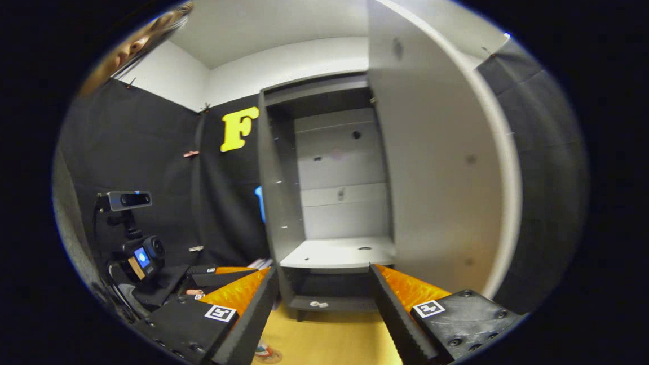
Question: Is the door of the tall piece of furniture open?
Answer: Yes, the door is open, showing the shelf inside.

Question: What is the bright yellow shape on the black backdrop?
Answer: It is a letter F.

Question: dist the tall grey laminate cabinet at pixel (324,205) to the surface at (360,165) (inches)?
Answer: 9.1

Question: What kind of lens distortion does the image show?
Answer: Strong fisheye distortion with dark edges

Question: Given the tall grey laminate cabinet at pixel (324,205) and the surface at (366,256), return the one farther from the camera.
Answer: tall grey laminate cabinet at pixel (324,205)

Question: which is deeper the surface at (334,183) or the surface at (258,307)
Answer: surface at (334,183)

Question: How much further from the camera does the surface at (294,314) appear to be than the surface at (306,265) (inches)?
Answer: 2.9

